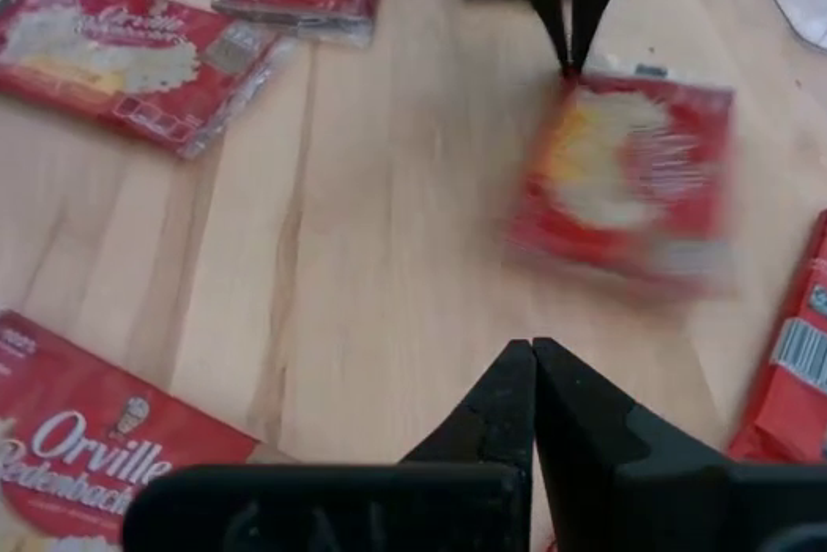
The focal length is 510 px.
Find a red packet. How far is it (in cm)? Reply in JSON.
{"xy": [312, 10], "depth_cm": 32.7}
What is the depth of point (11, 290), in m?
0.228
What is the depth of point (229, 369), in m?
0.217
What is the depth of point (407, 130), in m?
0.293
